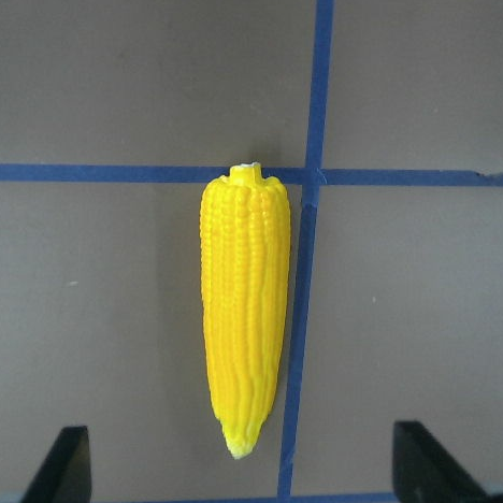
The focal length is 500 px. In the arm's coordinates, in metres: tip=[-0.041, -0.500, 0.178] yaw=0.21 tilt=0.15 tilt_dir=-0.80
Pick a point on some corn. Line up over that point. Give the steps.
Corn: at (244, 319)
Where the gripper would land: (205, 307)
Offset right in the image ≈ 0.021 m
Offset up in the image ≈ -0.004 m
Image right, in the arm's axes = (cos(yaw), sin(yaw)) = (cos(0.21), sin(0.21)) = (0.978, 0.208)
Image up, in the arm's axes = (-sin(yaw), cos(yaw)) = (-0.208, 0.978)
Move = offset right × image right + offset up × image up = 0.021 × (0.978, 0.208) + (-0.004) × (-0.208, 0.978) = (0.021, 0.000) m
New position = tip + move = (-0.041, -0.500) + (0.021, 0.000) = (-0.020, -0.500) m
Length of the move = √(0.021² + 0.000²) = 0.021 m
Lined up to begin with (within 0.02 m)? 0.021 ≥ 0.02, so no
